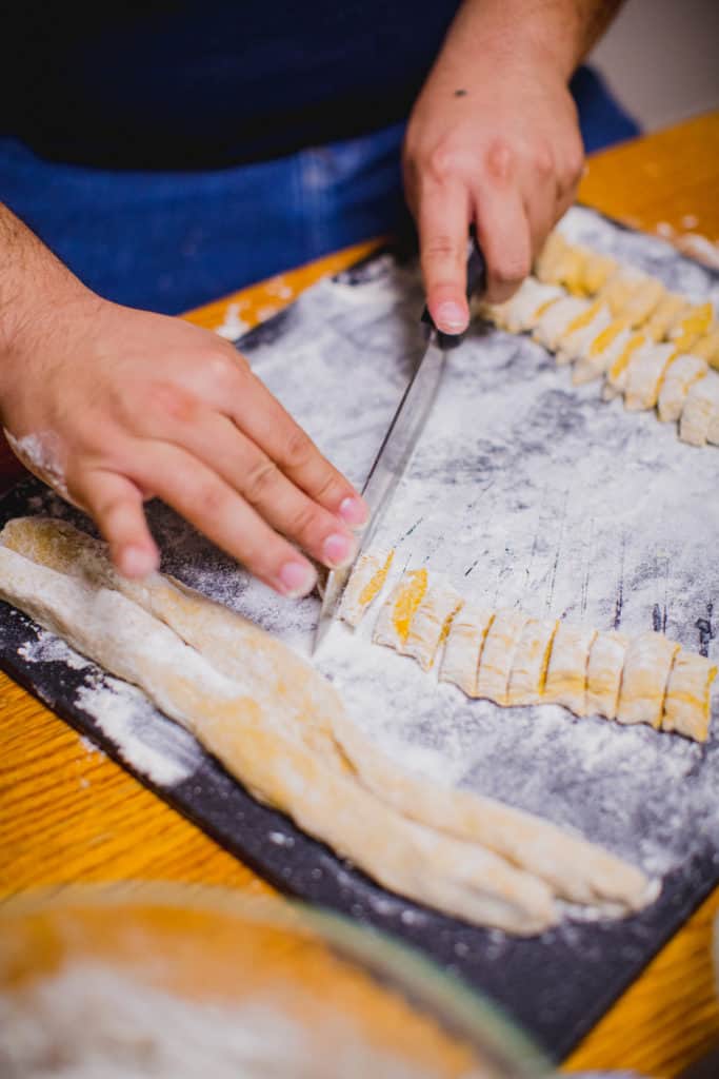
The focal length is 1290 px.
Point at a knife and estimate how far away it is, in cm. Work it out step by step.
Position in the image: (400, 442)
Edge pixels: (313, 652), (481, 251)
Span in pixels = sqrt((481 - 313)^2 + (652 - 251)^2) = 435 px
Real span ≈ 23.0 cm
Depth = focal length * real span / span in pixels = 1290 * 23.0 / 435 = 68.2 cm
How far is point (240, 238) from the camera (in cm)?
86.8
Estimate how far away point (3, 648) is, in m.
0.606
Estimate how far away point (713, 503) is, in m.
0.665
